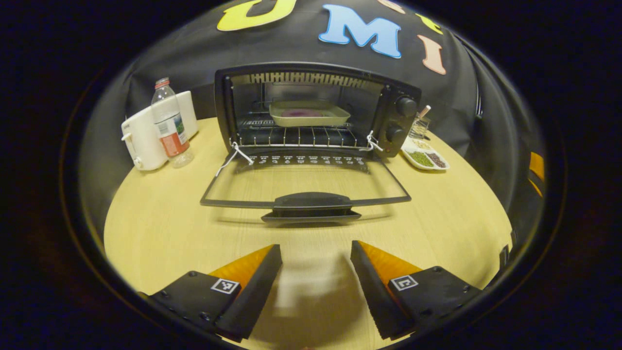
From where the picture was taken, pixel 335,274 is about 14 centimeters away.
In this image, the depth of the dark handle at 311,202 is roughly 17 centimeters.
Pixel 343,220 sits 18 centimeters from the camera.
Seen from the camera, pixel 247,213 lies at a depth of 21 centimeters.
Along the camera's viewing axis, pixel 272,192 is 24 centimeters out.
